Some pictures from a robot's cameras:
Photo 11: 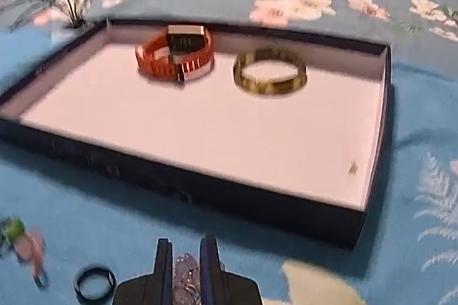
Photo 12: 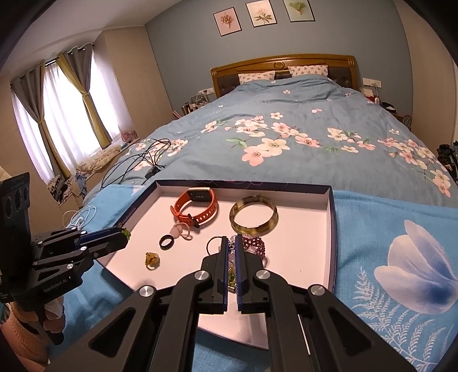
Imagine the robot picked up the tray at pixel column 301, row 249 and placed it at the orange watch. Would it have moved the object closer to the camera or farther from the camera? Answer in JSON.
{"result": "farther"}
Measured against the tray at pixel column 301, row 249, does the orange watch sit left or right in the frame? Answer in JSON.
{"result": "left"}
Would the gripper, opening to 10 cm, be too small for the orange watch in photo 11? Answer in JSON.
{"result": false}
